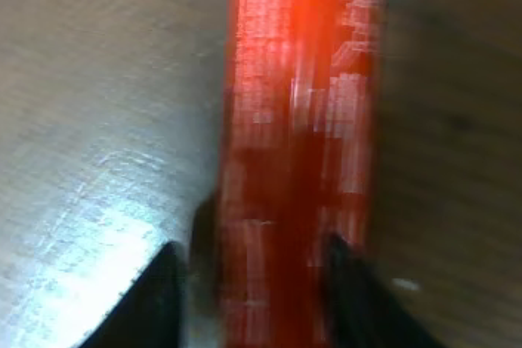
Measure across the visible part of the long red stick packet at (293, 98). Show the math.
Real size ≈ 2.8 cm
Edges: (226, 95), (371, 102)
Apparent size = √((371 − 226)² + (102 − 95)²) = 145 px
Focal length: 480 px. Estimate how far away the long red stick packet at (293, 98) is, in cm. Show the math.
Distance = focal length × real size ÷ apparent size = 480 × 2.8 ÷ 145 = 9.3 cm
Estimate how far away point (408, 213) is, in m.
0.10
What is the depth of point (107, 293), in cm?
10.6
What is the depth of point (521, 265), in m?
0.10
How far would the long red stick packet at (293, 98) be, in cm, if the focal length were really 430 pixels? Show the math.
Distance = focal length × real size ÷ apparent size = 430 × 2.8 ÷ 145 = 8.3 cm
